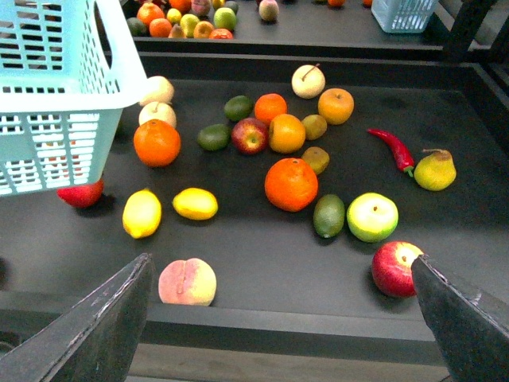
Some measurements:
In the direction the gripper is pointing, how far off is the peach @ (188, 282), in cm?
Around 24.6 centimeters.
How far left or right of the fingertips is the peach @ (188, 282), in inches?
Left 4.0 inches.
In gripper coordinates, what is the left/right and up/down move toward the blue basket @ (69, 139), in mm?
Left 196 millimeters and down 41 millimeters.
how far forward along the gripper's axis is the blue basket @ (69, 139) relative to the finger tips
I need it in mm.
Around 227 millimeters.
